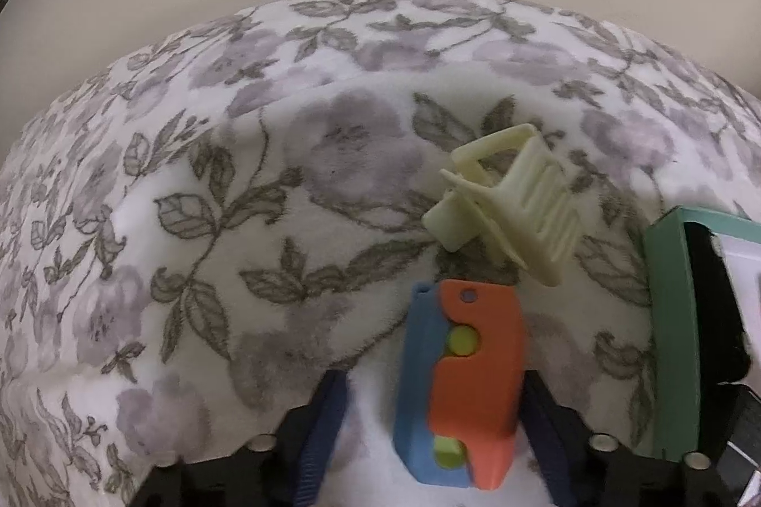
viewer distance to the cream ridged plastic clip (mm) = 96
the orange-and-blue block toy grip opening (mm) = 40
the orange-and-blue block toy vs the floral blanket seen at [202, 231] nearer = orange-and-blue block toy
